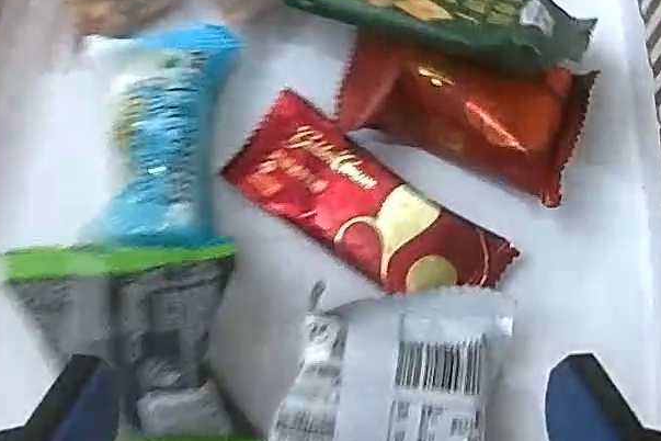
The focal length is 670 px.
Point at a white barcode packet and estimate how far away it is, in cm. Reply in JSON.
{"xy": [385, 439], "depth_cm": 15.1}
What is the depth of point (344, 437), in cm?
15.2
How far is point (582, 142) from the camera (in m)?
0.201
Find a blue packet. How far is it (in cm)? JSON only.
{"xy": [166, 132], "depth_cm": 17.6}
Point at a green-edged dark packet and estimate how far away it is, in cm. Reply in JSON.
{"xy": [144, 340], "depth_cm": 15.0}
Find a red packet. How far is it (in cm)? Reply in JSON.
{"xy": [363, 198], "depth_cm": 18.5}
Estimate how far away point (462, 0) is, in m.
0.187
